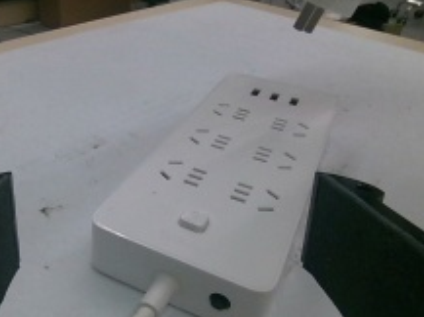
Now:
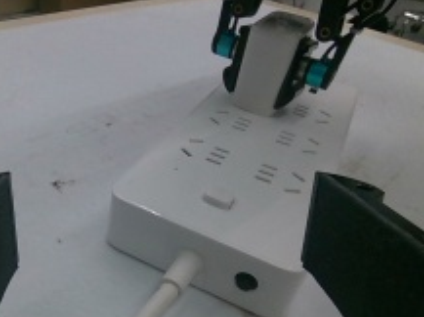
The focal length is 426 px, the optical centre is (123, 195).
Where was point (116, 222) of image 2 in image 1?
[98, 248]
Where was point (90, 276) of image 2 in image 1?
[76, 301]
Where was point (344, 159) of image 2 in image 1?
[327, 168]
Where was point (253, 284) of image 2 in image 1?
[226, 304]
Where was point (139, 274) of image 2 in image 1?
[122, 297]
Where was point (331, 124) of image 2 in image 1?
[308, 136]
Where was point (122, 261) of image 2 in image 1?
[106, 284]
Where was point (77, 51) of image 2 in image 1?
[67, 72]
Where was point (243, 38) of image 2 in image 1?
moved
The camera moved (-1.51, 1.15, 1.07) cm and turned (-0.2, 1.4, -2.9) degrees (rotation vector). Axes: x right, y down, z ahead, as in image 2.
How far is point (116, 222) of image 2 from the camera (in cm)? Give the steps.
In image 1: (98, 248)
Lens distortion: small
Corrected for the turn = (98, 248) rotated by (0.2, -1.4, 2.9) degrees = (85, 245)
Parallax in x = 85 − 116 = -31 px
Pixels from centre = 85 − 123 = -38 px
Depth = (focal length × move right − pixels from centre × move ahead) ÷ parallax = (426 × (-1.51) − (-38) × 1.07) ÷ (-31) = (-643.26 − (-40.66)) ÷ (-31) = -602.6 ÷ (-31) = 19.4 cm
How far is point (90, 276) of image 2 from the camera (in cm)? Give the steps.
In image 1: (76, 301)
Lens distortion: small
Corrected for the turn = (76, 301) rotated by (0.2, -1.4, 2.9) degrees = (60, 297)
Parallax in x = 60 − 90 = -30 px
Pixels from centre = 60 − 123 = -63 px
Depth = (focal length × move right − pixels from centre × move ahead) ÷ parallax = (426 × (-1.51) − (-63) × 1.07) ÷ (-30) = (-643.26 − (-67.41)) ÷ (-30) = -575.85 ÷ (-30) = 19.2 cm
